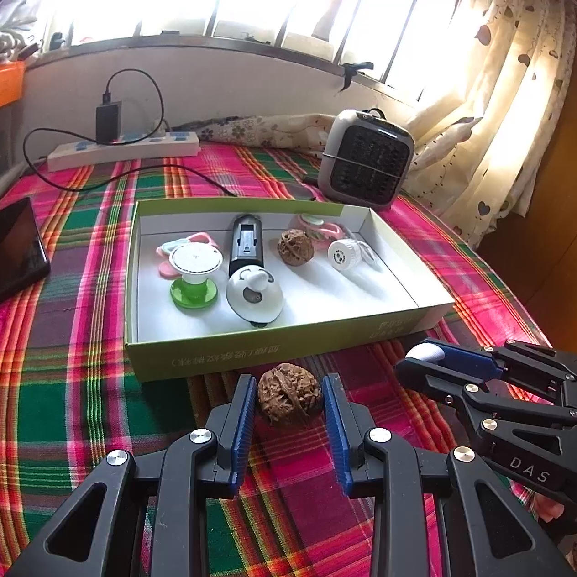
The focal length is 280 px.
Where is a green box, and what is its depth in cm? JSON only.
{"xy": [270, 352], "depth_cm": 15.7}
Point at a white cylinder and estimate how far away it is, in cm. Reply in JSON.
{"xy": [343, 254], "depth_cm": 24.0}
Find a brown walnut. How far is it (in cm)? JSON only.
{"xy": [289, 395], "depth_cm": 10.7}
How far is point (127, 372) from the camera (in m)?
0.140
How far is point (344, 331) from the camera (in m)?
0.169
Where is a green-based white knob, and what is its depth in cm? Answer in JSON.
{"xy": [195, 274], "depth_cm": 15.7}
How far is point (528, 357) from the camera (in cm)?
13.4
